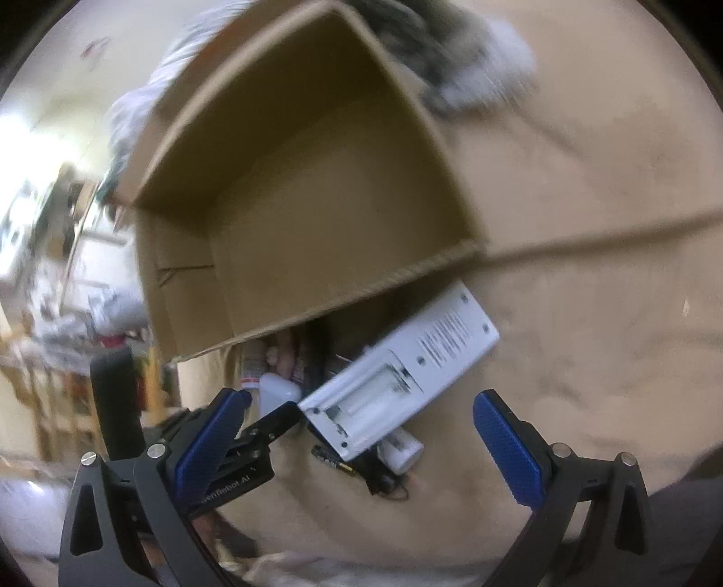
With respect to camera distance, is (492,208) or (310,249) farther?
(310,249)

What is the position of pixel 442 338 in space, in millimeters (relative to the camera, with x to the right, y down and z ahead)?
(50, 16, 162)

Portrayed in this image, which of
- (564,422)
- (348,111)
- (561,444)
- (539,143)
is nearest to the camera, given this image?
(561,444)

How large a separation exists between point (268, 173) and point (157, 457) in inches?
11.00

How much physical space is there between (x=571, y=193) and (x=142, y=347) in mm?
2011

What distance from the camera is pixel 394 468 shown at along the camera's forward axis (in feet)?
0.56

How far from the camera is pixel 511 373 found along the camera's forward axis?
158 millimetres

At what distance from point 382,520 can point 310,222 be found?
0.27 metres

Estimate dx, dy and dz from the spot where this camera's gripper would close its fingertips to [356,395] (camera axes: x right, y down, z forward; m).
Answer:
(-0.003, 0.013, 0.030)

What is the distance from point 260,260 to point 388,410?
0.21 meters

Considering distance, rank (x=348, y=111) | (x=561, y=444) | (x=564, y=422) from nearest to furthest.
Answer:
(x=561, y=444)
(x=564, y=422)
(x=348, y=111)

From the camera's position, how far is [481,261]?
178 millimetres

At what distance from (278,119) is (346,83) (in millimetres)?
71

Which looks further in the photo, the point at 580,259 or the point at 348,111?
the point at 348,111

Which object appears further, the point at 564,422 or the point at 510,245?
the point at 510,245

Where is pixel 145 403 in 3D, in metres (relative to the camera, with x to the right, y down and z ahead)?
(-1.306, 0.560, 1.261)

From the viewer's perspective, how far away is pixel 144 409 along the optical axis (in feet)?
4.01

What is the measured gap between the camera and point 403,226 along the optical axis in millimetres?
207

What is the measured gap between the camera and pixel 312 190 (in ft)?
0.79

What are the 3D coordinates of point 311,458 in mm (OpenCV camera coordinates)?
(-43, 132, 224)

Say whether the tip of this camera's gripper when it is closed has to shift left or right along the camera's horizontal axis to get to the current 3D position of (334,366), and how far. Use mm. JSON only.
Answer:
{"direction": "left", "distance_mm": 22}

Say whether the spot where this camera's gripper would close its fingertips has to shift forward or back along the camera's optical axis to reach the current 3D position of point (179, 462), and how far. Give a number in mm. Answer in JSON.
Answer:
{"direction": "back", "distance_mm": 71}

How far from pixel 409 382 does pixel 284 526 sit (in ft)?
0.76

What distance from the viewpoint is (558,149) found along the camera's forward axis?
0.15m

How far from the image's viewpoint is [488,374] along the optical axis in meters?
0.17

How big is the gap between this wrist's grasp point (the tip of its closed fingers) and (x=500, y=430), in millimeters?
68

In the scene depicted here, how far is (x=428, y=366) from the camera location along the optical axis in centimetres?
16.0
